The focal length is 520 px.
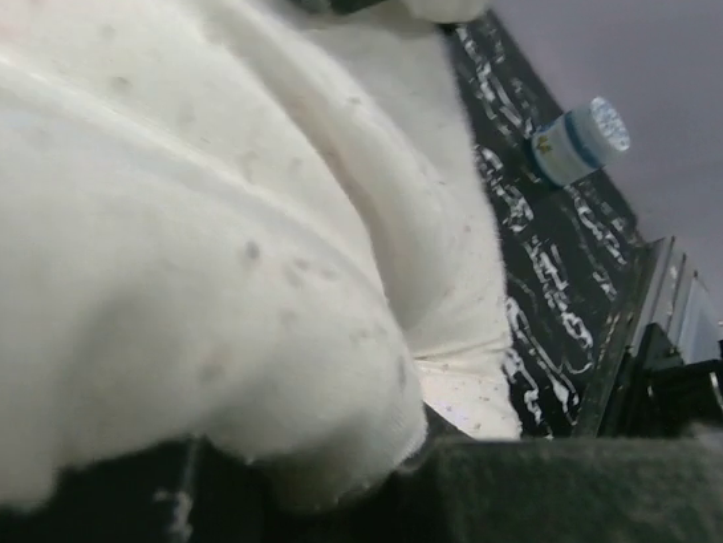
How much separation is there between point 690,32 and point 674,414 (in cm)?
42.0

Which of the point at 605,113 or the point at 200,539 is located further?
the point at 605,113

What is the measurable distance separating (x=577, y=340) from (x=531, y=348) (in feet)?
0.247

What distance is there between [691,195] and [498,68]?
31.1cm

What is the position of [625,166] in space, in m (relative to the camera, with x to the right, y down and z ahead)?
(0.341, -0.135, 0.685)

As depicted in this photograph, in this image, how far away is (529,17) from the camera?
66.1 centimetres

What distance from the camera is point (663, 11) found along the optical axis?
59.5 centimetres

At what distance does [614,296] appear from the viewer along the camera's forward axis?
21.32 inches

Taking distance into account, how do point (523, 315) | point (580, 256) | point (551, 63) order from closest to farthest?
point (523, 315), point (580, 256), point (551, 63)

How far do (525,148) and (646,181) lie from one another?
0.250 meters

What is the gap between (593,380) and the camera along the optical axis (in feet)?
1.492

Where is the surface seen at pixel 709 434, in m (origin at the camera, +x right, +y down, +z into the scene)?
(0.311, 0.146, 0.470)

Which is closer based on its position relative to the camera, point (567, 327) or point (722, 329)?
point (567, 327)

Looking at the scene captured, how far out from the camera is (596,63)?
649 millimetres

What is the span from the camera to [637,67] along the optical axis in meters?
0.631

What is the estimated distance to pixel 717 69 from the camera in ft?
1.951

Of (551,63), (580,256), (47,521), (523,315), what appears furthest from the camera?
(551,63)

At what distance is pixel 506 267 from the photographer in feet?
1.423

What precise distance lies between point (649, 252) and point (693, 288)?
10.4 cm

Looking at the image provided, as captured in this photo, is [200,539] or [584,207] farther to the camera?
[584,207]

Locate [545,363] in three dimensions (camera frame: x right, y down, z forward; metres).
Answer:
(0.147, 0.073, 0.419)

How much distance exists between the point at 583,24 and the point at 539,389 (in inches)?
18.63

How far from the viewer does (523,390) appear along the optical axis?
386 millimetres
